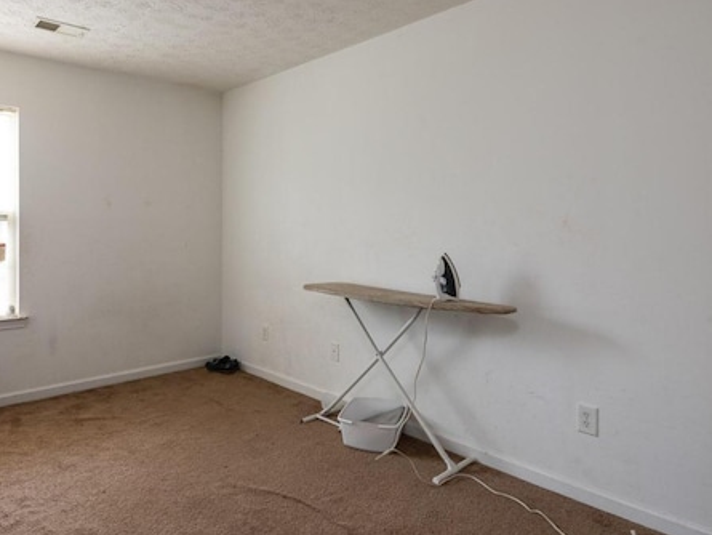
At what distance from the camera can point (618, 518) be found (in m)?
2.32

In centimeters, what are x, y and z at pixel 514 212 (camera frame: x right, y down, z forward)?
(76, -27, 259)

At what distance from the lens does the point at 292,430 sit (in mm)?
3098

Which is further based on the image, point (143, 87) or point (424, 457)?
point (143, 87)

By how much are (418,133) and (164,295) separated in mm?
2420

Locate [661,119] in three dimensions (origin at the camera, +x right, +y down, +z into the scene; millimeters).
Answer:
(1195, -588, 2145)

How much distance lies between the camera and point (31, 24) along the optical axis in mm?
2721

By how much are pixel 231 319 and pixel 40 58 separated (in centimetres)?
243

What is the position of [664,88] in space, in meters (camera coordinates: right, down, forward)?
(1.20, -0.70, 2.13)

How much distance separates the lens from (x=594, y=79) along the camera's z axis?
2307 mm

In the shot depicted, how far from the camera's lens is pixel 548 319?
251cm

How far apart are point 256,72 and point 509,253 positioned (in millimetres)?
2354

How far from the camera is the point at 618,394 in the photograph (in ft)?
7.60

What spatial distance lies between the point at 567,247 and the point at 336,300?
60.4 inches

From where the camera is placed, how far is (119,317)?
12.6 feet

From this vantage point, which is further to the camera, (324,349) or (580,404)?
(324,349)

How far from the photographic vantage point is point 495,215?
8.73 ft

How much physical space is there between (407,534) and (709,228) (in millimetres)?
1631

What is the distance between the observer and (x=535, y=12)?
8.07ft

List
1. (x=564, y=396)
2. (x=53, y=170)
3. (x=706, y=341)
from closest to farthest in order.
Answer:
(x=706, y=341)
(x=564, y=396)
(x=53, y=170)

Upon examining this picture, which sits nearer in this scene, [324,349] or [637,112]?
[637,112]

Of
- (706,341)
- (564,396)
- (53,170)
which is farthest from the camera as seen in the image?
(53,170)

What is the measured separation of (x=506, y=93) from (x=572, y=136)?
0.40 metres
